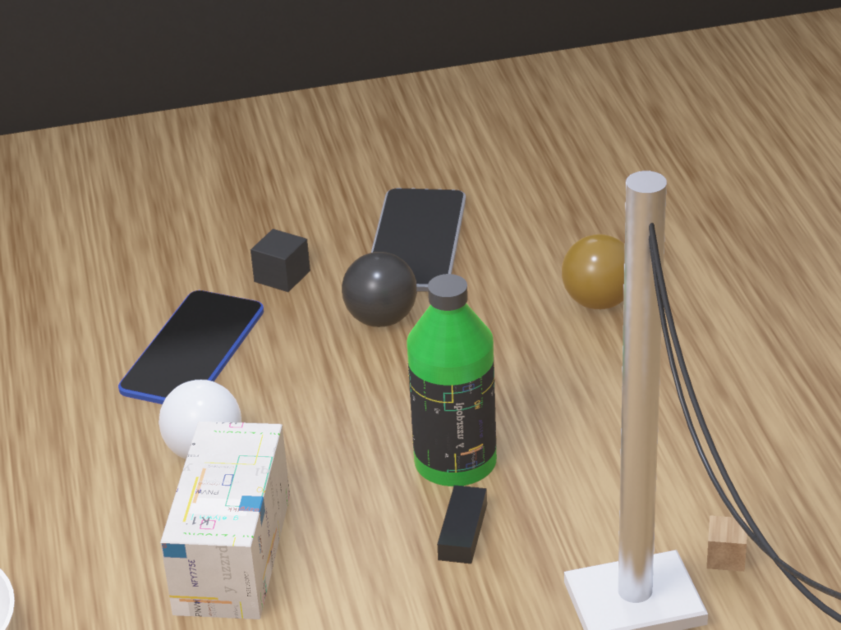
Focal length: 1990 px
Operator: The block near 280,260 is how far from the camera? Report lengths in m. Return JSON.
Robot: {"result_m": 1.79}
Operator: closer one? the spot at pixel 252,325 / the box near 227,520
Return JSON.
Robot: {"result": "box near 227,520"}
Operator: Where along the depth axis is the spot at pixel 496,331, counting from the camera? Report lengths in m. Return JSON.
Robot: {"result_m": 1.75}
